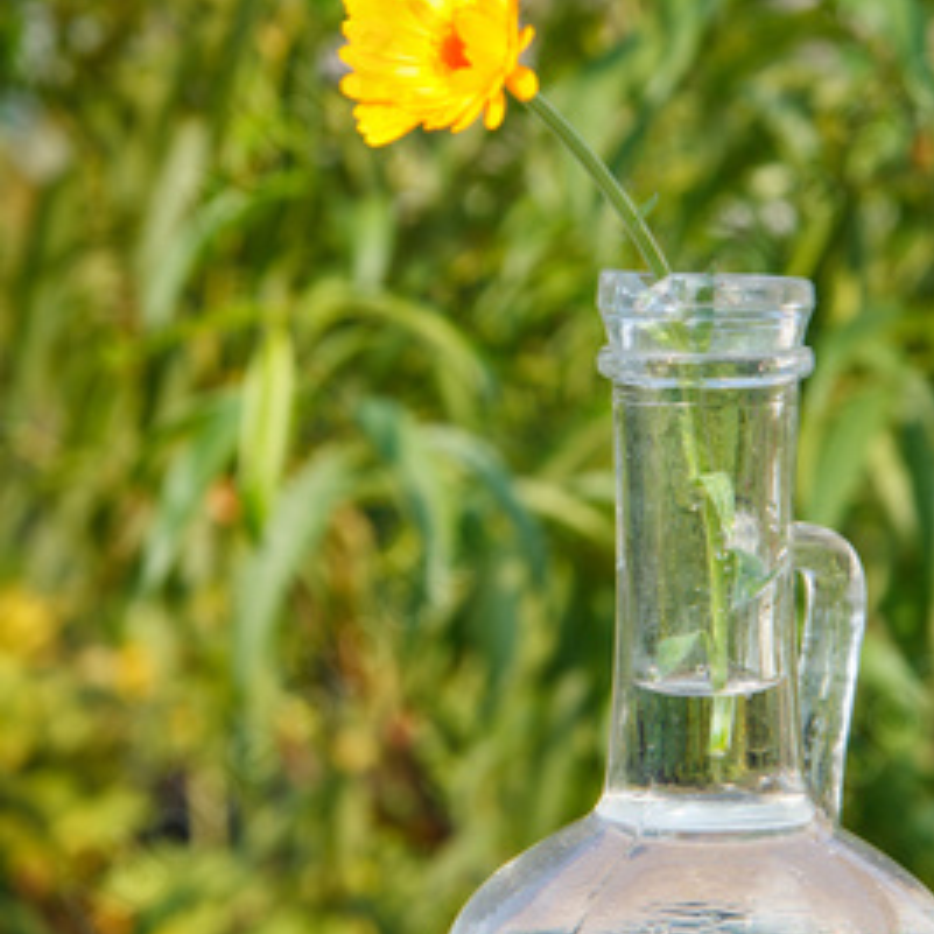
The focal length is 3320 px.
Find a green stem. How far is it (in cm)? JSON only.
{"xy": [687, 407], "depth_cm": 58.0}
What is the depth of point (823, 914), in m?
0.575
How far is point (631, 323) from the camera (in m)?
0.581
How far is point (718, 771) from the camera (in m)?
0.581
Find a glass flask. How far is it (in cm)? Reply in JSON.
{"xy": [715, 855], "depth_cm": 58.0}
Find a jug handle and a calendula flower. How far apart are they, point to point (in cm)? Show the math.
Jug handle: at (827, 655), depth ≈ 62.1 cm
Calendula flower: at (456, 43), depth ≈ 54.2 cm
Offset across the image ≈ 12.3 cm
Depth offset = 62.1 - 54.2 = 7.9 cm
Total distance = √(offset across the image² + depth offset²) = √(12.3² + 7.9²) = 14.6 cm
